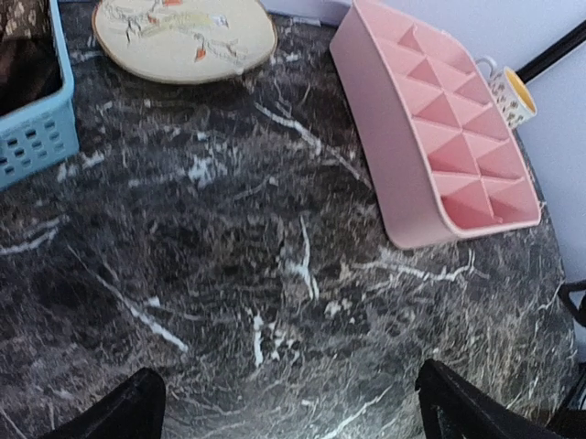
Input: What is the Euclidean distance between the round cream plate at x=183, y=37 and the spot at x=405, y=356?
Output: 15.4 inches.
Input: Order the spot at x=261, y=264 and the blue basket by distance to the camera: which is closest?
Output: The blue basket.
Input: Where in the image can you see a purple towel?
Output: I'd need a view that shows the purple towel, and this one doesn't.
